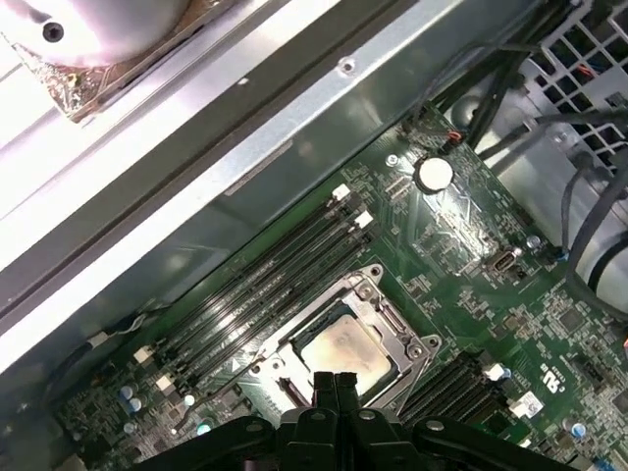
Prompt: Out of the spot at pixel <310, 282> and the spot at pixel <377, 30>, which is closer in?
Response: the spot at pixel <377, 30>

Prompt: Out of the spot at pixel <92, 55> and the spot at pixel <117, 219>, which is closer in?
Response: the spot at pixel <117, 219>

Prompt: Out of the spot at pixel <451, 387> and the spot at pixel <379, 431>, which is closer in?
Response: the spot at pixel <379, 431>

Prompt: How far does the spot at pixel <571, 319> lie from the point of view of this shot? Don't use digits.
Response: twenty-four centimetres

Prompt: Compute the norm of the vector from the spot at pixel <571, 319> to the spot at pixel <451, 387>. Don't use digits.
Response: nine centimetres

